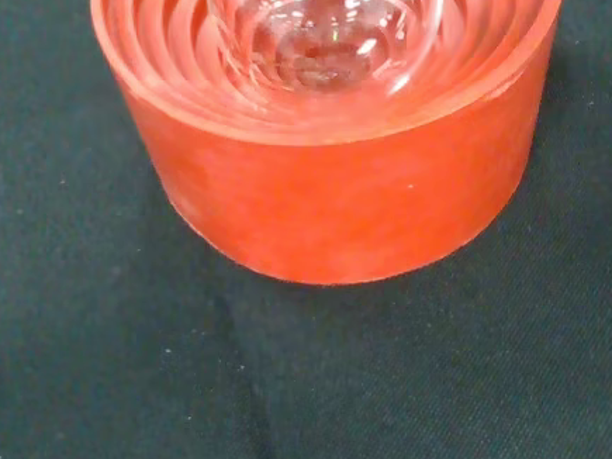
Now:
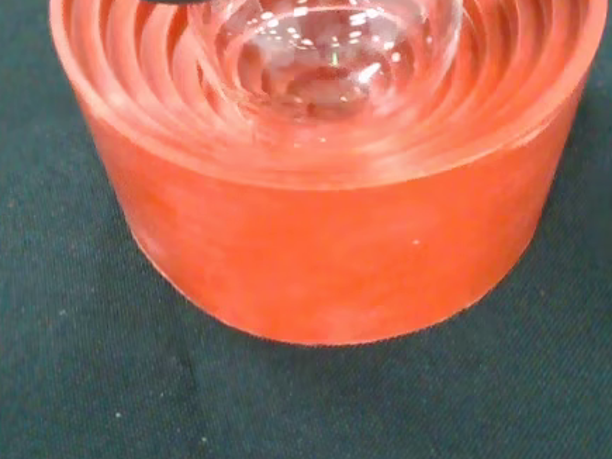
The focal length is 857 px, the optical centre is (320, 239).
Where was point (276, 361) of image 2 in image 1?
[300, 299]
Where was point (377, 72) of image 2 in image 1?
[374, 45]
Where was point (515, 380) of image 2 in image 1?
[507, 304]
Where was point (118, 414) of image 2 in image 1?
[168, 350]
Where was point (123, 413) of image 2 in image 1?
[172, 349]
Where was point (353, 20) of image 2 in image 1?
[350, 2]
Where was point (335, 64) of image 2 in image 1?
[336, 39]
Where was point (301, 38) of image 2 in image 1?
[305, 20]
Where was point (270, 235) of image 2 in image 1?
[286, 187]
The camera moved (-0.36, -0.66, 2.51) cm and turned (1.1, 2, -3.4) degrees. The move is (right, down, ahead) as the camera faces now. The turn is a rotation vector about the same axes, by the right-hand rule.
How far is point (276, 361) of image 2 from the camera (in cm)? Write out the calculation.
In image 1: (300, 299)
Lens distortion: small
Without the rotation = (300, 299) rotated by (-1.1, -2, 3.4) degrees = (266, 313)
Shift in y = 313 - 361 = -48 px
Pixels from centre = 313 - 239 = 74 px
Depth = (focal length × move down - pixels from centre × move ahead) / shift = (857 × (-0.66) - 74 × 2.51) / (-48) = (-565.62 - 185.74) / (-48) = -751.36 / (-48) = 15.7 cm
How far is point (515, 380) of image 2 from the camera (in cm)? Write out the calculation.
In image 1: (507, 304)
Lens distortion: small
Without the rotation = (507, 304) rotated by (-1.1, -2, 3.4) degrees = (472, 330)
Shift in y = 330 - 380 = -50 px
Pixels from centre = 330 - 239 = 91 px
Depth = (focal length × move down - pixels from centre × move ahead) / shift = (857 × (-0.66) - 91 × 2.51) / (-50) = (-565.62 - 228.41) / (-50) = -794.03 / (-50) = 15.9 cm
